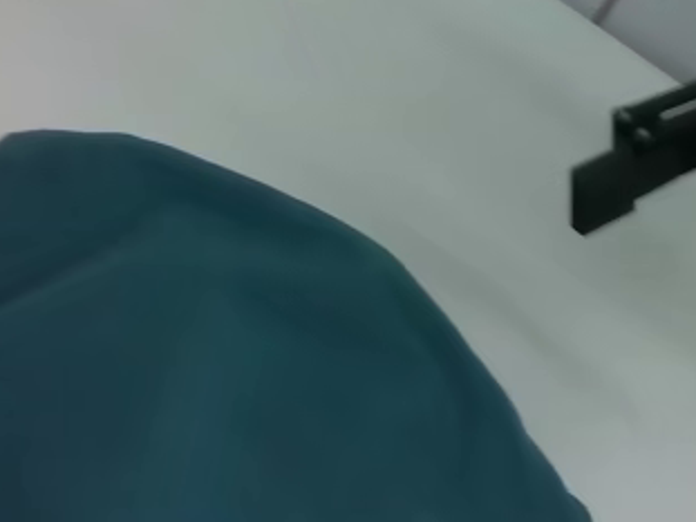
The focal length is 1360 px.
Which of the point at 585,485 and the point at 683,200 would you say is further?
the point at 683,200

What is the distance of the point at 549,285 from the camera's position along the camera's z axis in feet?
1.885

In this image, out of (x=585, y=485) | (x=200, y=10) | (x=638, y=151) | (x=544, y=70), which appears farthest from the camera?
(x=544, y=70)

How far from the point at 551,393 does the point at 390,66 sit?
8.14 inches

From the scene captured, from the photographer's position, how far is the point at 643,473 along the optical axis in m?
0.507

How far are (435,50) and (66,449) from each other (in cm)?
36.2

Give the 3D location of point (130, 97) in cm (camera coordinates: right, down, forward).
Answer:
(-8.5, -6.4, 53.6)

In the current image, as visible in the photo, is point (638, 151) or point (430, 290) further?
point (430, 290)

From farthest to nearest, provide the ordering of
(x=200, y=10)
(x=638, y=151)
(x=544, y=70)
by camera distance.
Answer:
(x=544, y=70)
(x=200, y=10)
(x=638, y=151)

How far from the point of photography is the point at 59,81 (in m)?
0.521

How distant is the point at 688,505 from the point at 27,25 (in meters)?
0.312

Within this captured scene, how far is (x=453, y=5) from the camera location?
0.739 meters

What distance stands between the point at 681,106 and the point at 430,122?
0.261 metres

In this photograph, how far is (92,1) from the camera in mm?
575

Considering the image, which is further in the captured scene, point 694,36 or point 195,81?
point 694,36

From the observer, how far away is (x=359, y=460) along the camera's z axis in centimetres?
43.2

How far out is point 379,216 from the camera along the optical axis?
55.4 centimetres

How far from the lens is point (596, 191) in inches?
14.51

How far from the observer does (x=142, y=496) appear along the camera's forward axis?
0.391 meters

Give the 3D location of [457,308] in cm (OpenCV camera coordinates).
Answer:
(4.3, 1.8, 53.4)

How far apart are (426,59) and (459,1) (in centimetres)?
8.5

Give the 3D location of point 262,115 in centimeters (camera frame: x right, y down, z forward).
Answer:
(-3.6, -6.1, 57.1)

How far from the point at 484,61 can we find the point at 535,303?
191 mm
